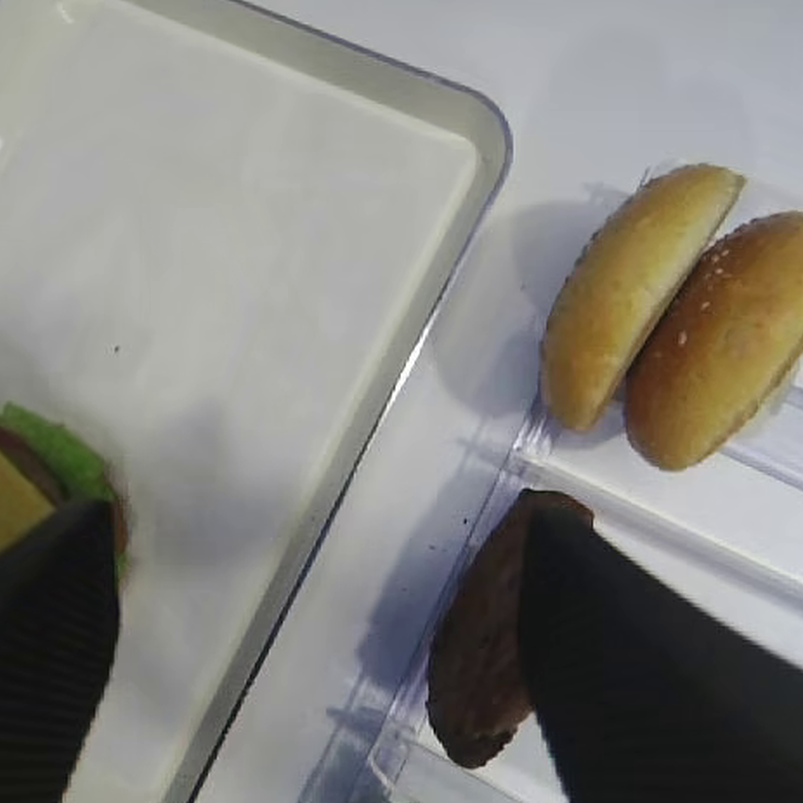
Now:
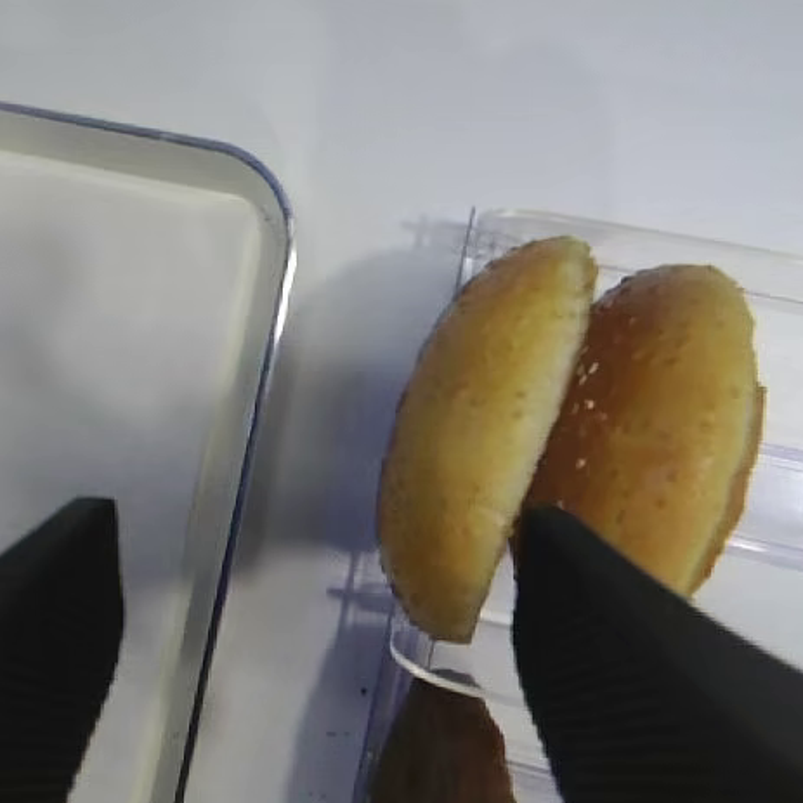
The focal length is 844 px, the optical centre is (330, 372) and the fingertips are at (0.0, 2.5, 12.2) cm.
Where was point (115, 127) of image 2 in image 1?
[401, 64]
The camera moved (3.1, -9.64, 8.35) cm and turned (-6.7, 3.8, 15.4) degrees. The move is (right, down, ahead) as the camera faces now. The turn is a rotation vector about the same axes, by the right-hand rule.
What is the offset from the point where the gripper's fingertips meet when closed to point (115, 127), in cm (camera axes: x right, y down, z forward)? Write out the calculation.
Match in image 1: (401, 64)
Lens distortion: small
With the camera's turn undone = (401, 64) rotated by (6.7, -3.8, -15.4) degrees = (245, -53)
Shift in y = -53 - 127 = -180 px
Pixels from centre = -53 - 372 = -425 px
Depth = (focal length * move down - pixels from centre * move ahead) / shift = (844 * (-9.64) - (-425) * 8.35) / (-180) = (-8136.16 - (-3548.75)) / (-180) = -4587.41 / (-180) = 25.5 cm
Right of the camera = (x - centre x) * depth / focal length = (115 - 330) * 25.5 / 844 = -6.5 cm
Down from the camera = (y - centre y) * depth / focal length = (127 - 372) * 25.5 / 844 = -7.4 cm
Offset = (right, down, depth) - fingertips = (-6.5, -7.4, 25.5) - (0.0, 2.5, 12.2) = (-6.5, -9.9, 13.3) cm
If I closed now, would that point be between the fingertips? no
